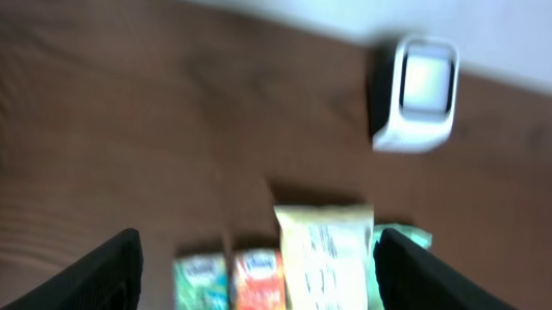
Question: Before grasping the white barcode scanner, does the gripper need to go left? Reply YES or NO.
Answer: NO

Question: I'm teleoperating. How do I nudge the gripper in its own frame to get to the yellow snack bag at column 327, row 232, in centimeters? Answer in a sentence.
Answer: The gripper should go 7.2 cm to the right, 17.2 cm down and 19.1 cm forward.

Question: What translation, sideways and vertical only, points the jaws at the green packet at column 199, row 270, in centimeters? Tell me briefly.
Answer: Shift it 5.7 cm to the left and 20.3 cm down.

